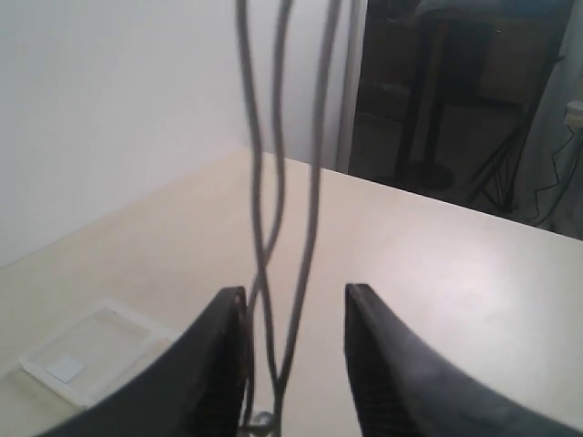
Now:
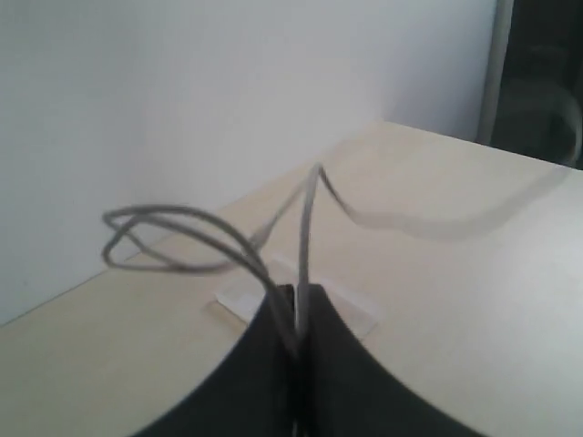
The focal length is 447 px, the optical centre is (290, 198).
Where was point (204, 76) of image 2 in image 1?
[13, 84]
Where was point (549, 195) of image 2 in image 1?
[398, 222]
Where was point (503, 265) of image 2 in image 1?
hidden
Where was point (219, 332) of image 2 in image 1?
[19, 412]
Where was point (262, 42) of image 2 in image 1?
[95, 51]
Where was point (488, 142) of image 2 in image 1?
[346, 170]
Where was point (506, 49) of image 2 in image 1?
[358, 85]
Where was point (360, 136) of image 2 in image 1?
[218, 162]
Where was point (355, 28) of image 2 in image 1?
[208, 48]
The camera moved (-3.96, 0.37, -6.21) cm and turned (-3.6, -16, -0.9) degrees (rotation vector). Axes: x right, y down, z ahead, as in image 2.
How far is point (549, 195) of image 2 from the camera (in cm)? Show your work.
In image 1: (398, 222)
Lens distortion: small
With the camera's turn undone = (398, 222) rotated by (3.6, 16, 0.9) degrees = (543, 198)
Shift in x = 543 − 549 = -6 px, too small to triangulate
Estimated depth ≈ 73.3 cm
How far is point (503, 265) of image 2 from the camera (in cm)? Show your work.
In image 1: hidden, so can't triangulate
Estimated depth ≈ 60.0 cm
